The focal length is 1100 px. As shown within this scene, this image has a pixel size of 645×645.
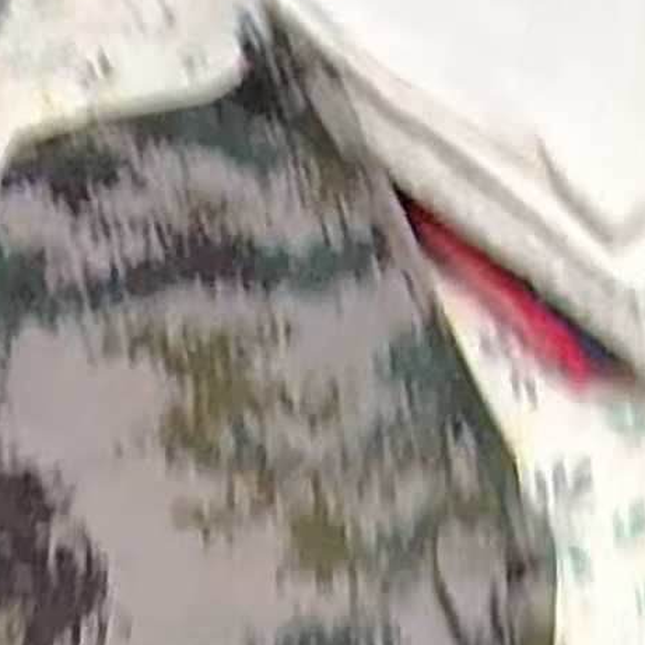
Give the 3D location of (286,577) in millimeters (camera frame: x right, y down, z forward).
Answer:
(-19, 132, 575)

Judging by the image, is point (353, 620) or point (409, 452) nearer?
point (353, 620)

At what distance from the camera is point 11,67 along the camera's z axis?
2.965ft

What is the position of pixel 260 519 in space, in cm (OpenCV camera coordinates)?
(-3.3, 10.5, 59.2)

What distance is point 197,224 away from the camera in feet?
2.41

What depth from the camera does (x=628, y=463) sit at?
59.7 centimetres

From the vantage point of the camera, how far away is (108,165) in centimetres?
76.3

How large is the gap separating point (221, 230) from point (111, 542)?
9.06 inches

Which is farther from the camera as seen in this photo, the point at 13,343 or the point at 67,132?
the point at 67,132

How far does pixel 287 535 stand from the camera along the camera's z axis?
0.59m

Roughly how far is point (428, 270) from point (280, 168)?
130mm

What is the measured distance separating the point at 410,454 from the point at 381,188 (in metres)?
0.17

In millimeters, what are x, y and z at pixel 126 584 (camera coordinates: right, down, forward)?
(-100, 134, 575)

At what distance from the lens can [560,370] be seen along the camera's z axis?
63.6cm

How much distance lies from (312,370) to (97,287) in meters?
0.14

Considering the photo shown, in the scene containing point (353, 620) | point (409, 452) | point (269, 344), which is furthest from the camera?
point (269, 344)

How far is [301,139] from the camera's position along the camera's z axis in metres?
0.71

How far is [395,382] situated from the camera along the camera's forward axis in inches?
25.13

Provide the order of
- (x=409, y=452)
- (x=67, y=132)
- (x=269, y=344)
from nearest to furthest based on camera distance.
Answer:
(x=409, y=452) → (x=269, y=344) → (x=67, y=132)

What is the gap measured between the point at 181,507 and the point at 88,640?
3.24 inches

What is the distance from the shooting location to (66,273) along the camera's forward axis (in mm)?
703

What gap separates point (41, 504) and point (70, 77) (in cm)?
38.2

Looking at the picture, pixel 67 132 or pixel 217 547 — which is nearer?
pixel 217 547
